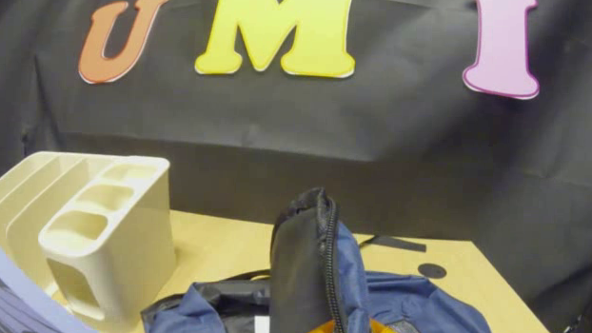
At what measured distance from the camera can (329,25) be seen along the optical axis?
580 millimetres

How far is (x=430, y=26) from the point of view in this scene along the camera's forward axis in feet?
1.719

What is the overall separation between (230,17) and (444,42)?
0.454 m

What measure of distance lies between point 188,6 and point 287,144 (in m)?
0.483

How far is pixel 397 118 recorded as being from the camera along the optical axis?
0.567m

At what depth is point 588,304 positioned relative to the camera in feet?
1.507

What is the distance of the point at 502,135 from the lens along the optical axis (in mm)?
516

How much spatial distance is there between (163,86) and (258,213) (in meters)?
0.412

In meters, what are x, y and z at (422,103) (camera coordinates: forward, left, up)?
(0.549, -0.231, 0.143)

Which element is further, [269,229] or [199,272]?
[269,229]

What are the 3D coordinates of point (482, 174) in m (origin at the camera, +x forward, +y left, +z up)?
(0.548, -0.369, -0.006)

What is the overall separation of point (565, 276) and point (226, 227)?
81.3 centimetres

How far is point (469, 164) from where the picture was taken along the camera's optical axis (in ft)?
1.806

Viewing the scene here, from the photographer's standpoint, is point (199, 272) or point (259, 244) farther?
point (259, 244)

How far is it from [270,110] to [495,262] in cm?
61.7

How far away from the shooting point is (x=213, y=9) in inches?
24.95

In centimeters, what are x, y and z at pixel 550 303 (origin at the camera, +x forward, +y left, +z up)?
(50.8, -62.3, -36.5)

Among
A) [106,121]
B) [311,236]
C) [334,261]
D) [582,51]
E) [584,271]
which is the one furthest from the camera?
[106,121]

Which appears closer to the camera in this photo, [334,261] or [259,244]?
[334,261]

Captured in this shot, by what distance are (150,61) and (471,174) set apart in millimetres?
788

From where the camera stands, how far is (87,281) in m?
0.252

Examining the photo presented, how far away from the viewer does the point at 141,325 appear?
1.038ft

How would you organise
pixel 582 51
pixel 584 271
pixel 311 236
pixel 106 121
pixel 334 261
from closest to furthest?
pixel 334 261 → pixel 311 236 → pixel 582 51 → pixel 584 271 → pixel 106 121
